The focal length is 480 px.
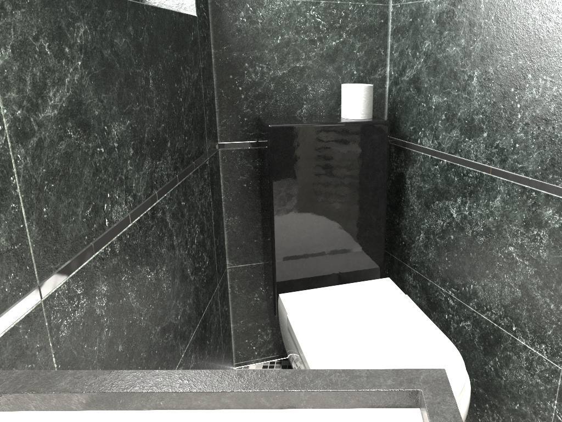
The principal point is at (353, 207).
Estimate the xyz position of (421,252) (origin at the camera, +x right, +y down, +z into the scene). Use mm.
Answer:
(295, 193, 2054)

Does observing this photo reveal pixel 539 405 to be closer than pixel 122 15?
No

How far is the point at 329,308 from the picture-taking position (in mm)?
1768

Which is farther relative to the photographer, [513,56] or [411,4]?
[411,4]

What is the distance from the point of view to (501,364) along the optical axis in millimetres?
1708

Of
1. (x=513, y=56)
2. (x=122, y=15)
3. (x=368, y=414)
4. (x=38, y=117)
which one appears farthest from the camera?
(x=513, y=56)

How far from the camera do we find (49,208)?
0.79 metres

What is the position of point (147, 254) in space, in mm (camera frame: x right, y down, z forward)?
(-519, 118, 1214)

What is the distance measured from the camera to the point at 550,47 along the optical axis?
4.45 ft

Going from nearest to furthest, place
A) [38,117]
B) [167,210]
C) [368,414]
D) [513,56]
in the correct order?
[368,414]
[38,117]
[167,210]
[513,56]

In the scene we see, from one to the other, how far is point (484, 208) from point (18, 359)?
138cm

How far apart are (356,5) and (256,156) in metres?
0.75

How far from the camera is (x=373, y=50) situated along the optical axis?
2.04 metres

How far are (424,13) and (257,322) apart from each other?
5.00ft

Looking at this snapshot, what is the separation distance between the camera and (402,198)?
213 cm

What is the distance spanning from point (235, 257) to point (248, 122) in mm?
595

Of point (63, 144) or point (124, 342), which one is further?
point (124, 342)

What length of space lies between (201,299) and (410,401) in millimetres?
1277

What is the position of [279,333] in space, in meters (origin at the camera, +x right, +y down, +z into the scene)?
(-0.35, 0.60, 2.30)

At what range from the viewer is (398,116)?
2.07 m

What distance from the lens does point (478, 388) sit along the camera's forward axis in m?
1.84

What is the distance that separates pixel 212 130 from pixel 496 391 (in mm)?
1439

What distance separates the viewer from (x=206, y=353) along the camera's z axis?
1.77m
